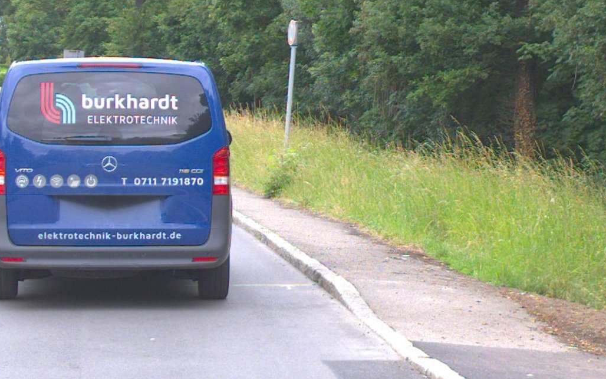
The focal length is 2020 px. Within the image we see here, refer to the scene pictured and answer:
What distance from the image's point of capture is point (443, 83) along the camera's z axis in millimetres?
47887

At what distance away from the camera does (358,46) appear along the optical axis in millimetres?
57767

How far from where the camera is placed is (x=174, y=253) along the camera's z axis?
46.9ft

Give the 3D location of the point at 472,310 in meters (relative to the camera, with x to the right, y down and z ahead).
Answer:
(1.27, 0.90, 15.23)

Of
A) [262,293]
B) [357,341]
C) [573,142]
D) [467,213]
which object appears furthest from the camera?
[573,142]

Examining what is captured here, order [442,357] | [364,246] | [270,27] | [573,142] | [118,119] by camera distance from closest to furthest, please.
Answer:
[442,357] < [118,119] < [364,246] < [573,142] < [270,27]

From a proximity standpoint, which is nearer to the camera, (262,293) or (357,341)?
(357,341)

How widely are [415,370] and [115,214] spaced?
3310 millimetres

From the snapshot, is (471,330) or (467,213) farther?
(467,213)

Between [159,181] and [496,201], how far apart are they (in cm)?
864

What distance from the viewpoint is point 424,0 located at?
157 ft

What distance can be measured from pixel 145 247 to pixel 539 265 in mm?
5492

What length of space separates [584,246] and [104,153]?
586 centimetres

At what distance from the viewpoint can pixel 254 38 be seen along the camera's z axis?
7947 cm

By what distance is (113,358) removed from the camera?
12.1 meters

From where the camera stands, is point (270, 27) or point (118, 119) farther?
point (270, 27)

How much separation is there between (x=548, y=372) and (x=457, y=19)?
35101 millimetres

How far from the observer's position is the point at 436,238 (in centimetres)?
2170

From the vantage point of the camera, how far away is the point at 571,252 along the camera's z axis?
18.5 metres

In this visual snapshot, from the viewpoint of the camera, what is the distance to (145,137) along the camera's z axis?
14386mm

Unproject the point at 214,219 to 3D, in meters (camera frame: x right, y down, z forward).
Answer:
(-0.63, 0.21, 14.42)

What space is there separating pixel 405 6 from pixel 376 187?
22.4 meters

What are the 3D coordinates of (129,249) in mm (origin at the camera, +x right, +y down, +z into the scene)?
(-1232, 424, 14364)
